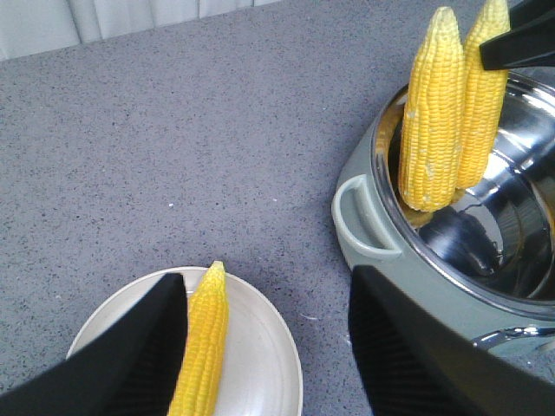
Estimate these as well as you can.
To line up the gripper with the corn at (430, 142), which way, right or left, should the gripper be moved in the camera's view? right
If the camera turned toward the corn at (430, 142) and badly overshot, from which edge of the view would the corn at (430, 142) leave, right or left? left
